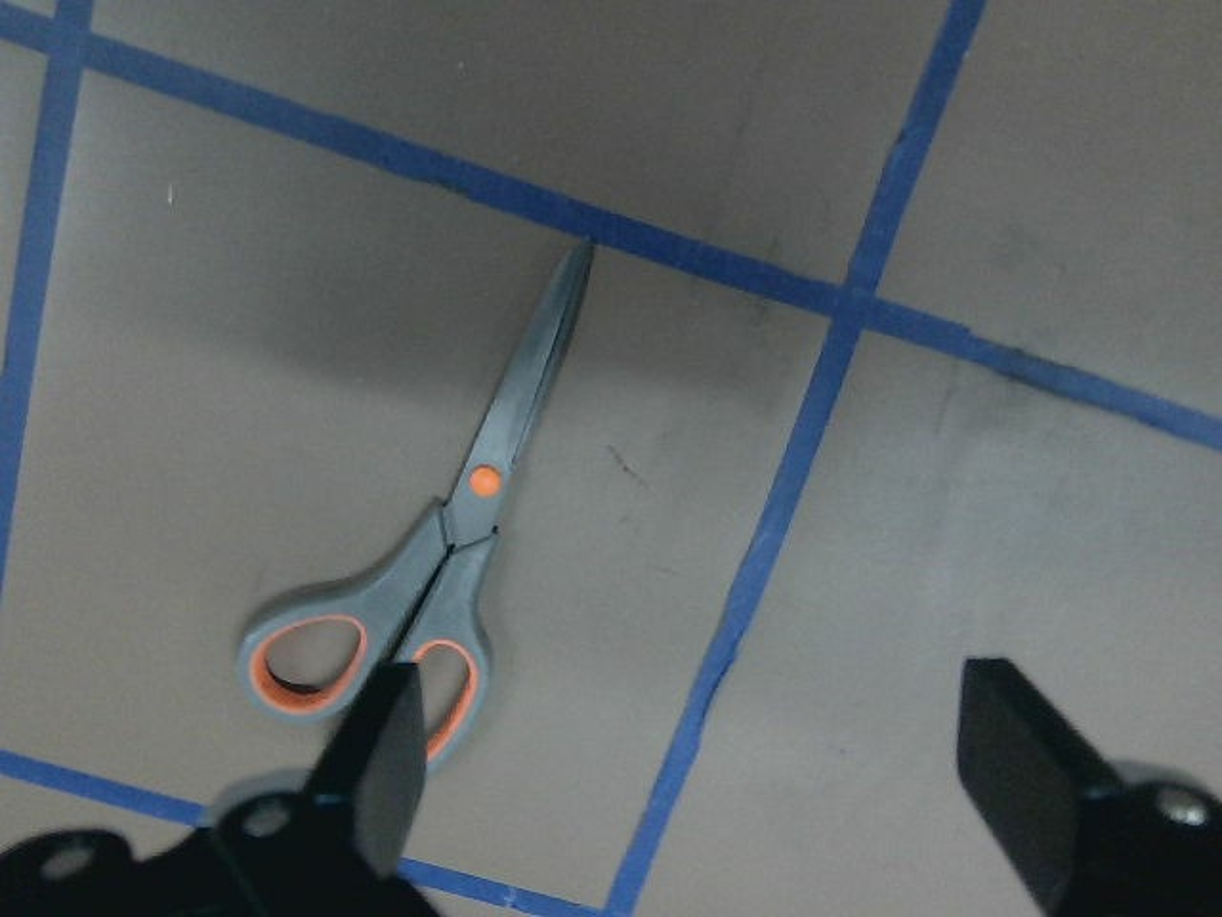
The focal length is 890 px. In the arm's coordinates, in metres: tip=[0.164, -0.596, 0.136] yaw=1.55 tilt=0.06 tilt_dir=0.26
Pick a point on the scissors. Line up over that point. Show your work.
Scissors: pixel (409, 610)
Where the gripper would land: (664, 469)
Error right in the image ~ -0.084 m
Error up in the image ~ -0.044 m
Image right, in the arm's axes = (cos(yaw), sin(yaw)) = (cos(1.55), sin(1.55)) = (0.021, 1.000)
Image up, in the arm's axes = (-sin(yaw), cos(yaw)) = (-1.000, 0.021)
Move = error right * image right + error up * image up = -0.084 * (0.021, 1.000) + (-0.044) * (-1.000, 0.021) = (0.042, -0.085) m
New position = tip + move = (0.164, -0.596) + (0.042, -0.085) = (0.206, -0.681) m
Length of the move = sqrt(0.042**2 + (-0.085)**2) = 0.095 m
Lined up to begin with (within 0.02 m)? 0.095 >= 0.02, so no
